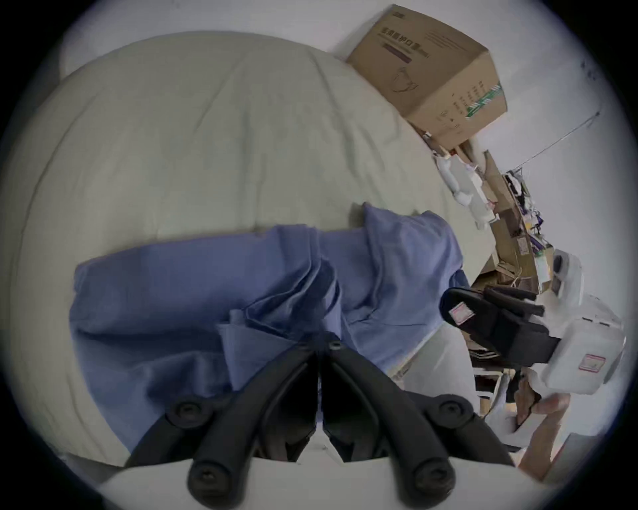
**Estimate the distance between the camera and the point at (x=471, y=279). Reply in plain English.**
Measured from the camera, the point at (x=471, y=279) is 360 mm away.

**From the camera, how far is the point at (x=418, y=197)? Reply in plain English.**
The distance between the camera and the point at (x=418, y=197) comes out to 320 mm.

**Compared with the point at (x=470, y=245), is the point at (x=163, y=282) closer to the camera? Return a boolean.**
True

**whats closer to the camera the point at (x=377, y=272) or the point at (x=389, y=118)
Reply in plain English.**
Between the point at (x=377, y=272) and the point at (x=389, y=118), the one more in the foreground is the point at (x=377, y=272).

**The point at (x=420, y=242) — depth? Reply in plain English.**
From where the picture was taken, the point at (x=420, y=242) is about 196 mm away.

